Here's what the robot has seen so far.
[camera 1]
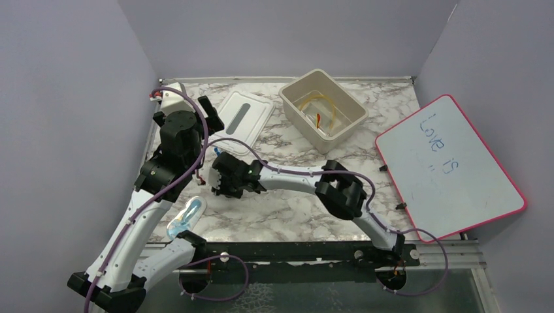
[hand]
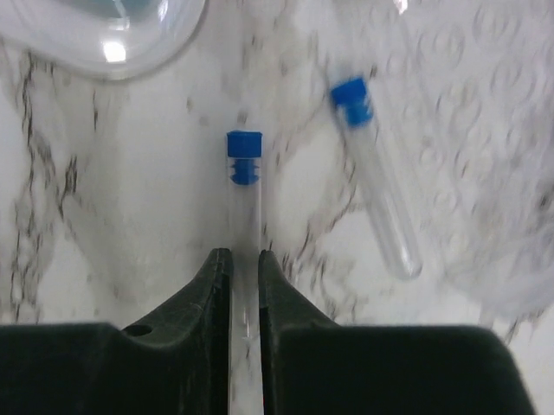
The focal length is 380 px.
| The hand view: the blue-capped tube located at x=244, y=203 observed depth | 5.9 in |
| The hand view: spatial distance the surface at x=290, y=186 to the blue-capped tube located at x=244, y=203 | 0.8 in |
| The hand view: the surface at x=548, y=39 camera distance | 6.0 in |
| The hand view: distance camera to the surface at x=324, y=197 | 6.0 in |
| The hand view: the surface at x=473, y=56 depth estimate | 5.9 in |
